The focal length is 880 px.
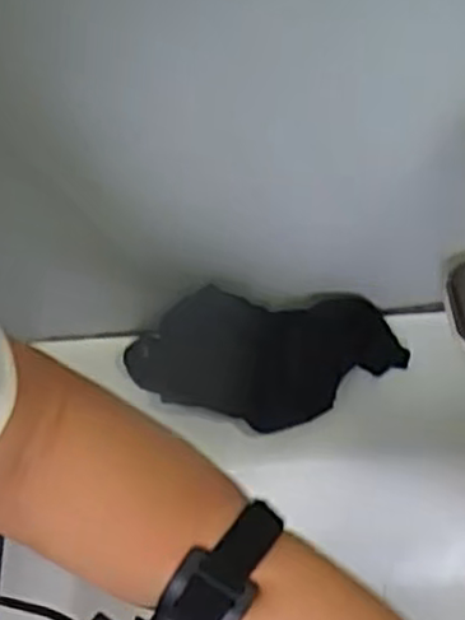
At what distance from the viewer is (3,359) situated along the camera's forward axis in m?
0.360

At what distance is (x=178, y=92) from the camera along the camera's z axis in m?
0.630

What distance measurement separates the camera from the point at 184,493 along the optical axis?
0.389 m

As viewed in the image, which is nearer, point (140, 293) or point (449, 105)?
point (449, 105)

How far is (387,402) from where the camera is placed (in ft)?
2.099

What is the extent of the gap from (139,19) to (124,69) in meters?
0.063

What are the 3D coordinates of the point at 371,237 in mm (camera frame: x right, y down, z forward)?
(112, -58, 705)

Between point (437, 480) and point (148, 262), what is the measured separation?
25.9 cm

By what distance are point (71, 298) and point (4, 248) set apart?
61mm

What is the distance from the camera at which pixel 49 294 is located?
0.651 meters

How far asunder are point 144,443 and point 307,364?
248 mm

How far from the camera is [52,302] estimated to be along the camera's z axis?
0.654 metres

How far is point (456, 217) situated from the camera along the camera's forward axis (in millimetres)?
654

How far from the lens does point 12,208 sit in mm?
599

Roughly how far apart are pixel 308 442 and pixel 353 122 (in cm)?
22.4

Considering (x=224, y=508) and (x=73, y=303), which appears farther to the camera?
(x=73, y=303)

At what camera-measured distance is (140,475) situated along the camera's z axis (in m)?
0.390

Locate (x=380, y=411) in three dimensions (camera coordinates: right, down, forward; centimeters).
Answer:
(10.9, 7.5, 63.7)

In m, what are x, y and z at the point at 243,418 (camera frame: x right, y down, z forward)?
(0.008, 0.077, 0.621)

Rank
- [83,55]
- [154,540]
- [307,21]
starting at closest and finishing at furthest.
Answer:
[154,540], [307,21], [83,55]

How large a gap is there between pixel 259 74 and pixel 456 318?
215mm

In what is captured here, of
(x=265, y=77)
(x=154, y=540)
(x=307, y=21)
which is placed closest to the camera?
(x=154, y=540)

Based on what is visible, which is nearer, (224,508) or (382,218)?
(224,508)
